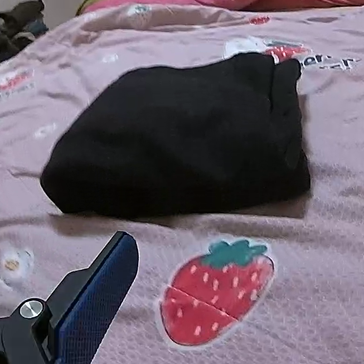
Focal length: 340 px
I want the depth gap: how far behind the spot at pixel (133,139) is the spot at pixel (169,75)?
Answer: Roughly 4.5 inches.
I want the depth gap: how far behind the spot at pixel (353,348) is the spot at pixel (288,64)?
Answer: Roughly 8.1 inches.
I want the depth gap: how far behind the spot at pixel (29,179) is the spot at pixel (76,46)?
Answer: Roughly 15.9 inches.
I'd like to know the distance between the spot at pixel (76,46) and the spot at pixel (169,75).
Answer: Somewhere around 20.2 inches.
